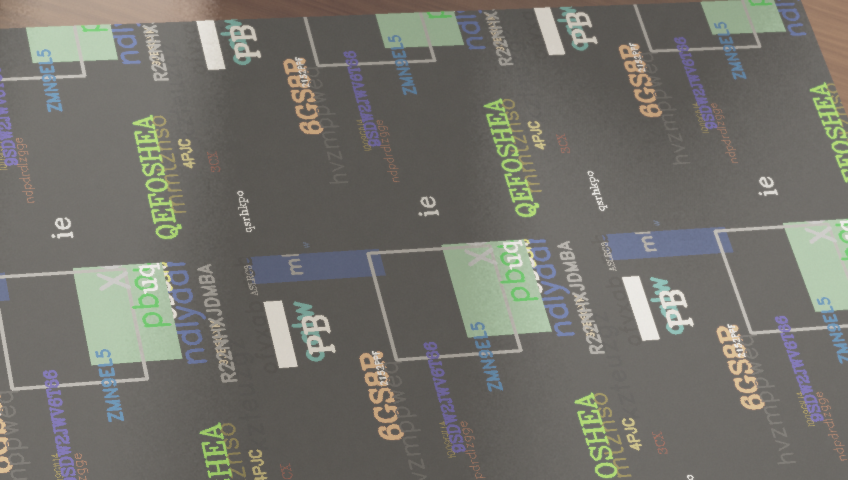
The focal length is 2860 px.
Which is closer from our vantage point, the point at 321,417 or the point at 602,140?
the point at 321,417

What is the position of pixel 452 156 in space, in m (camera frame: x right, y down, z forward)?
(0.007, -0.021, 0.734)

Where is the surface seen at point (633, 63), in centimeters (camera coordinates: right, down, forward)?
(5.6, -4.7, 76.7)

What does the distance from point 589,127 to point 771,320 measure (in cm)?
7.2

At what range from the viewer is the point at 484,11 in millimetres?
767

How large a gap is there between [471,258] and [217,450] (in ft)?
0.295

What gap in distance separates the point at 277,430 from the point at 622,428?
0.085 meters

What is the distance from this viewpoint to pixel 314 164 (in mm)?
723

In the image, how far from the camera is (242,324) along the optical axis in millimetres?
688

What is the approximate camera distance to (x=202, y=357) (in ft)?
2.230

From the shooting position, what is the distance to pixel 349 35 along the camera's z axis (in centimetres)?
75.2

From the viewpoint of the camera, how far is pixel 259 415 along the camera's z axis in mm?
673

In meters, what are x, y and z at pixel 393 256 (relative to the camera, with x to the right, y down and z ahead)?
(-0.008, 0.004, 0.710)

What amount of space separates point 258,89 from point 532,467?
0.418 feet

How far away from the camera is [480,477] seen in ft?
2.215

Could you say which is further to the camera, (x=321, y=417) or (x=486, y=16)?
(x=486, y=16)

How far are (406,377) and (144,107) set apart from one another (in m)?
0.100

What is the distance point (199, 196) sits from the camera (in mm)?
709

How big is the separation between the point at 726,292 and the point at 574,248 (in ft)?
0.132

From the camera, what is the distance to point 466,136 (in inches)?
29.09

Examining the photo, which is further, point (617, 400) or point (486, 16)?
point (486, 16)
